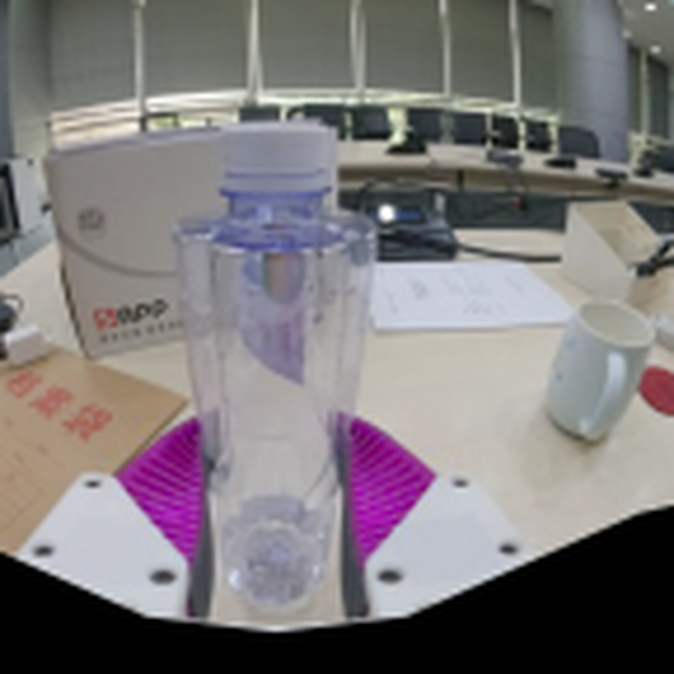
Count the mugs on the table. There is one mug on the table.
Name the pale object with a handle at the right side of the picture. A mug.
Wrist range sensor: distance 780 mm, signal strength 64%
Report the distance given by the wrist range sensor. The wrist range sensor gives a distance of 780 mm.
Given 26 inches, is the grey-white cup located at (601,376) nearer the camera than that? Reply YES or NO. YES
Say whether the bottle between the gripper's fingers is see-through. Yes, the bottle is see-through.
